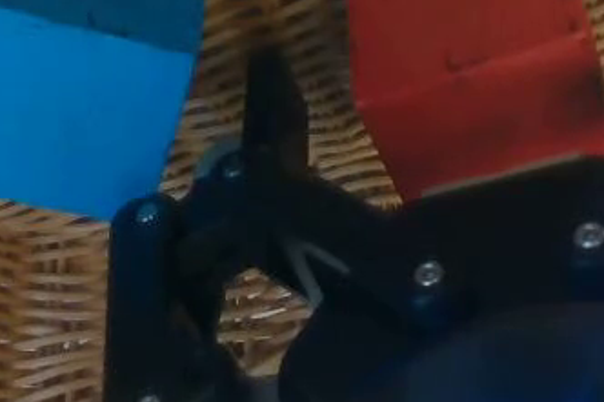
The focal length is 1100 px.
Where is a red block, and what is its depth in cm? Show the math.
Position in the image: (475, 62)
Edges: (353, 88), (588, 24)
Size in the image = √((588 − 353)² + (88 − 24)²) = 244 px
Actual size ≈ 4.9 cm
Distance from the camera = focal length × actual size / size in the image = 1100 × 4.9 / 244 = 22.1 cm
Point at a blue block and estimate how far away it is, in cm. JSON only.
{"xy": [71, 8], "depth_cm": 21.6}
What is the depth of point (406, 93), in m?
0.226
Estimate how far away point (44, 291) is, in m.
0.325
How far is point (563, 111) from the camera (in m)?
0.227
